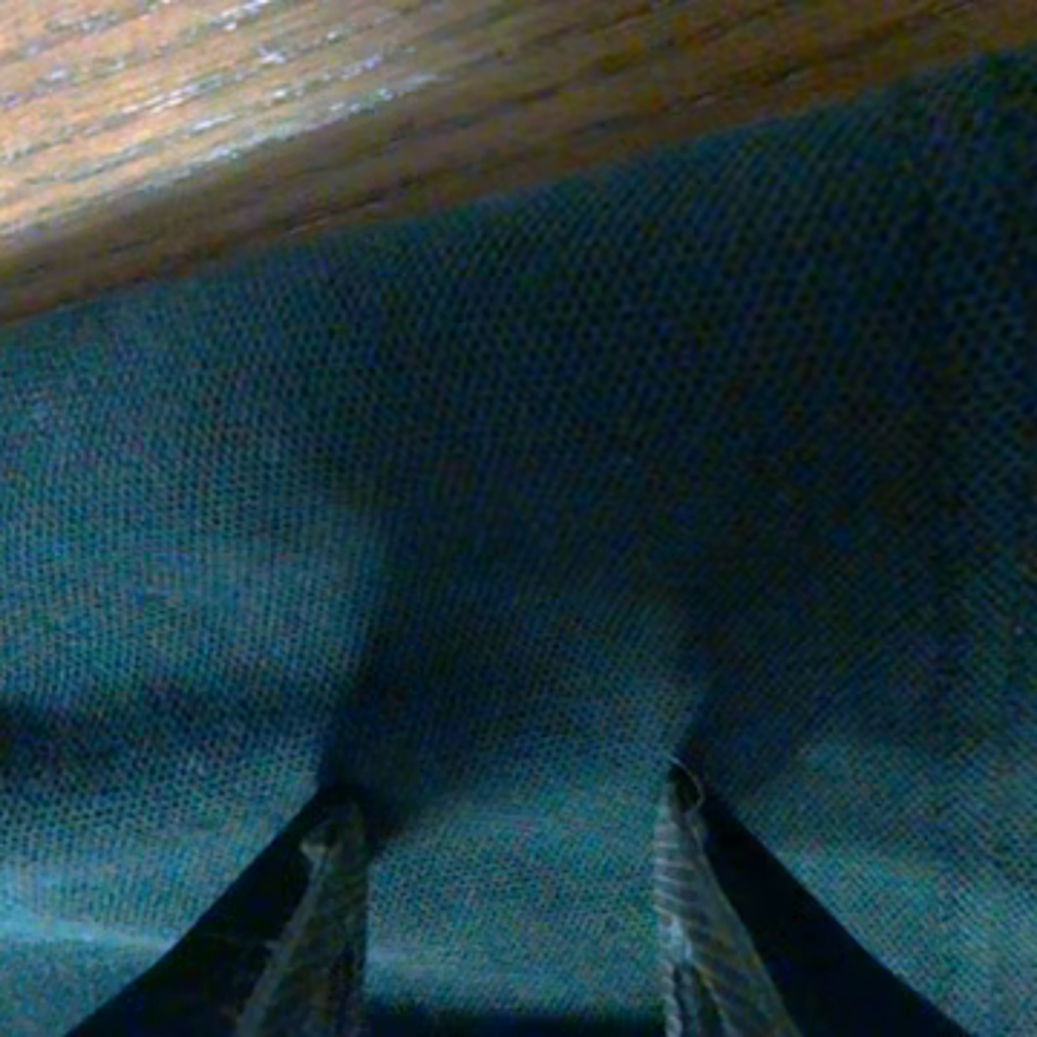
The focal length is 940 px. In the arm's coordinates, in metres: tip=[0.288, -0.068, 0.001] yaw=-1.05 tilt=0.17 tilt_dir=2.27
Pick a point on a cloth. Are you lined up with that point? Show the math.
Cloth: at (600, 433)
Going straight down, the gripper lands at: (508, 830)
Offset right in the picture ≈ 0.007 m
Offset up in the picture ≈ 0.044 m
Picture right, in the arm's axes = (cos(yaw), sin(yaw)) = (cos(-1.05), sin(-1.05)) = (0.498, -0.867)
Picture up, in the arm's axes = (-sin(yaw), cos(yaw)) = (0.867, 0.498)
Move = offset right * picture right + offset up * picture up = 0.007 * (0.498, -0.867) + 0.044 * (0.867, 0.498) = (0.042, 0.016) m
Goal = tip + move = (0.288, -0.068) + (0.042, 0.016) = (0.330, -0.052) m
Length of the move = sqrt(0.042^2 + 0.016^2) = 0.045 m
Lined up (within 0.02 m)? 0.045 >= 0.02, so no
